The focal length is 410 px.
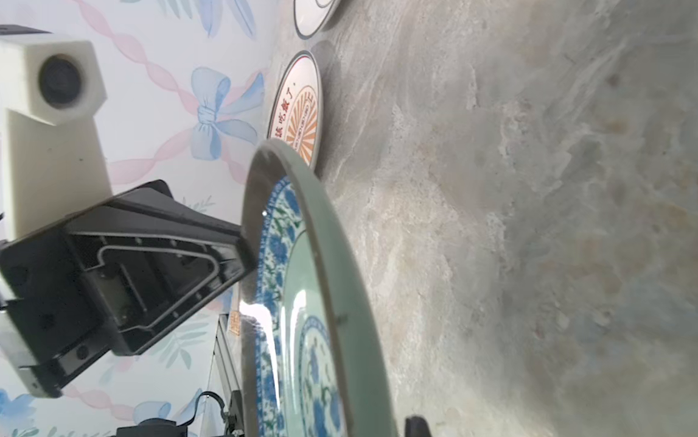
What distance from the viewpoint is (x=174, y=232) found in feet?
0.604

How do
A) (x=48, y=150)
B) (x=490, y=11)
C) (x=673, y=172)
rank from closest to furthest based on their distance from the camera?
(x=673, y=172) < (x=48, y=150) < (x=490, y=11)

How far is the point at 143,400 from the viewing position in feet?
2.564

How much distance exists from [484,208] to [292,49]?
42.9cm

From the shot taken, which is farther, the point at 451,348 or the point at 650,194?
the point at 451,348

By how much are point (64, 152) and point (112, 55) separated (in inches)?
21.67

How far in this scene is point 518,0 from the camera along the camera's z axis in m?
0.198

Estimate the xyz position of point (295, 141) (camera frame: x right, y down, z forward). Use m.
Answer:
(-0.060, -0.083, 0.478)

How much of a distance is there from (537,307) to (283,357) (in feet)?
0.353

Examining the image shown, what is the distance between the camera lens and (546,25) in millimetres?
180

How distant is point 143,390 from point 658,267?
0.848m

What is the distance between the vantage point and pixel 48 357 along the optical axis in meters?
0.190

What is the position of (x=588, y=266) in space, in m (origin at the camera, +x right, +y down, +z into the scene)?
(0.093, 0.017, 0.151)

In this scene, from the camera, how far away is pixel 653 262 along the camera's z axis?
0.131 meters

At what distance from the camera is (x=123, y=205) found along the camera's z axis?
0.201 meters

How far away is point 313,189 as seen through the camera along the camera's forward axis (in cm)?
8.7

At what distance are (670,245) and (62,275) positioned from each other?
0.793 ft

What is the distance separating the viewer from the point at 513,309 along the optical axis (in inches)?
7.16

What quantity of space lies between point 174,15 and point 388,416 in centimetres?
74.6

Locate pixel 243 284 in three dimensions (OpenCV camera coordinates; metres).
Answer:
(-0.048, 0.028, 0.194)

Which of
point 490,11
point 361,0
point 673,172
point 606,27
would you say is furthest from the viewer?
point 361,0

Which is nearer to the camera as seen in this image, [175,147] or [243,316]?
[243,316]

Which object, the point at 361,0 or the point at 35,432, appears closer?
the point at 361,0
